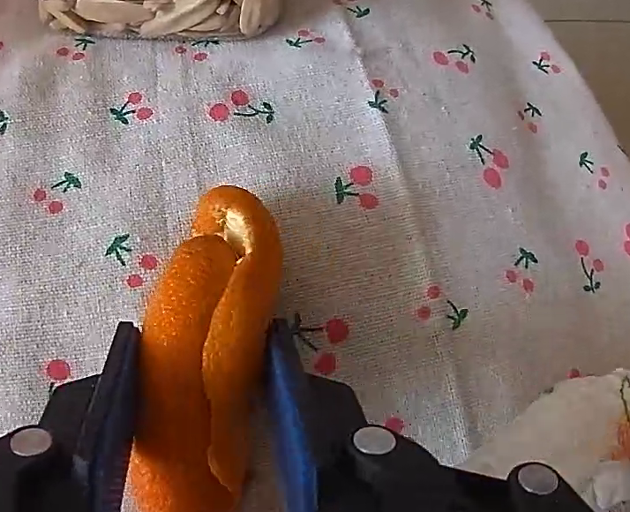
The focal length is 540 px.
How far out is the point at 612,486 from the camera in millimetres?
105

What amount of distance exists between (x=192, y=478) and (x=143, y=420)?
0.015 metres

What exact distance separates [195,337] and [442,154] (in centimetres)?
9.2

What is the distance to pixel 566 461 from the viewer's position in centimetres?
10.3

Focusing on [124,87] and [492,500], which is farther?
[124,87]

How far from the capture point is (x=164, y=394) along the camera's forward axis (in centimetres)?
10.4

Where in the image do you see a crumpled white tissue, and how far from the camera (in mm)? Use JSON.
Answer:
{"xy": [620, 417], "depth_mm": 105}

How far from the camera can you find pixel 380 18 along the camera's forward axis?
17.5 centimetres

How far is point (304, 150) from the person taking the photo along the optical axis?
152 millimetres

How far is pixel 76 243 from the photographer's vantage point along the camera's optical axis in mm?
132

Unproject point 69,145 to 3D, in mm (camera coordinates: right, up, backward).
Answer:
(-70, 31, -142)

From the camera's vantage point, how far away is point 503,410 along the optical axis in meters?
0.135

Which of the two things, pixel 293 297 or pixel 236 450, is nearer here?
pixel 236 450

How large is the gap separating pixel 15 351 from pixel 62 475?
0.200 feet

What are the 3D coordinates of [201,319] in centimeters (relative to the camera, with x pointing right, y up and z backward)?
(-2.3, -1.3, -11.0)

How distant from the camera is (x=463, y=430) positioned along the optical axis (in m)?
0.131

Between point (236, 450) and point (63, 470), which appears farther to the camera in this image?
point (236, 450)

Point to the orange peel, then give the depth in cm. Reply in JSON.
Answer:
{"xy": [210, 356], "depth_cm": 10.7}

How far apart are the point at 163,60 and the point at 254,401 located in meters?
0.108
